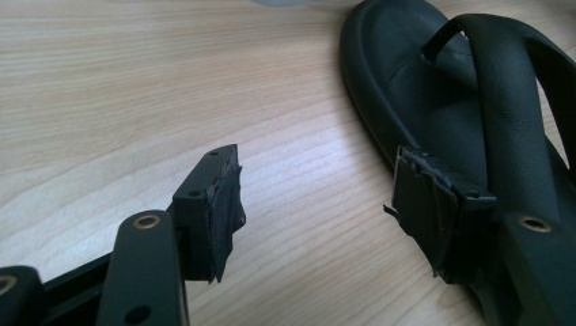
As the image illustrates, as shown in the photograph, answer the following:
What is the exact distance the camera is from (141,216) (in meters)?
0.07

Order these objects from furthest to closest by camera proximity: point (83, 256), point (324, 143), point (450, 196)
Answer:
1. point (324, 143)
2. point (83, 256)
3. point (450, 196)

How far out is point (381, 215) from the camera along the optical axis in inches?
6.28

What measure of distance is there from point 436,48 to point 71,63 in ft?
0.70

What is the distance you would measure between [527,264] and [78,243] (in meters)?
0.14

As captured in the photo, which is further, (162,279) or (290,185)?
(290,185)

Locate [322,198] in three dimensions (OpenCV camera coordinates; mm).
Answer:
(18, 19, 154)

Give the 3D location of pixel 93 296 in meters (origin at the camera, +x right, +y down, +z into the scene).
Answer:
(-0.040, 0.028, 0.060)

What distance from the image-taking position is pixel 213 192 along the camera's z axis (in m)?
0.08

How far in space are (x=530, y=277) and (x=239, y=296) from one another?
0.10m

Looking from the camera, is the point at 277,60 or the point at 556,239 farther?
the point at 277,60

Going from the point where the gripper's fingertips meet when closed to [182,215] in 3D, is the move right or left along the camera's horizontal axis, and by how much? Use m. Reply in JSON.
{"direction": "left", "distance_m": 0.036}

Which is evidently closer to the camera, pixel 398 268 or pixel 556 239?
pixel 556 239

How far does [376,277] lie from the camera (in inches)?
5.71

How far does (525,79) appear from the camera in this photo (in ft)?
0.47

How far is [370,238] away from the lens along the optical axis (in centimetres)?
15.2

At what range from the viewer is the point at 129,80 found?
0.15m

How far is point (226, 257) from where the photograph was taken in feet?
0.29

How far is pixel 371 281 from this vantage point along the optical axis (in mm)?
143

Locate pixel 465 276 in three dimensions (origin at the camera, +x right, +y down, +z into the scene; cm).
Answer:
(4.7, 3.0, 7.8)

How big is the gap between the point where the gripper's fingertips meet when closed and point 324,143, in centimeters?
5.9

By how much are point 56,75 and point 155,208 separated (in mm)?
82

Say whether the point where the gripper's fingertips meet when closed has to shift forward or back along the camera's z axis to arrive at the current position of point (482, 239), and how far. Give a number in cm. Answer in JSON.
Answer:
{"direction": "back", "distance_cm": 3.9}

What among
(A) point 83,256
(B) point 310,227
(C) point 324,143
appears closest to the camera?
(A) point 83,256

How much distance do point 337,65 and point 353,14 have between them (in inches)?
1.44

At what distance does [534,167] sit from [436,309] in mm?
82

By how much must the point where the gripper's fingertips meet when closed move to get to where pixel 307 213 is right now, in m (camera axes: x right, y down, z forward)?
(0.000, 0.023, 0.036)
